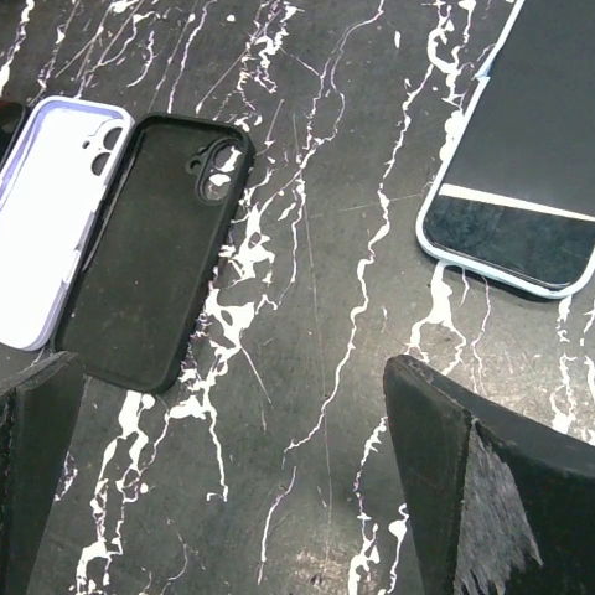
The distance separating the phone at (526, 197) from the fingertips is seventeen centimetres.
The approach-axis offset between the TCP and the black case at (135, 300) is eleven centimetres.
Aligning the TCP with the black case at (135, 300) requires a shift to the left.
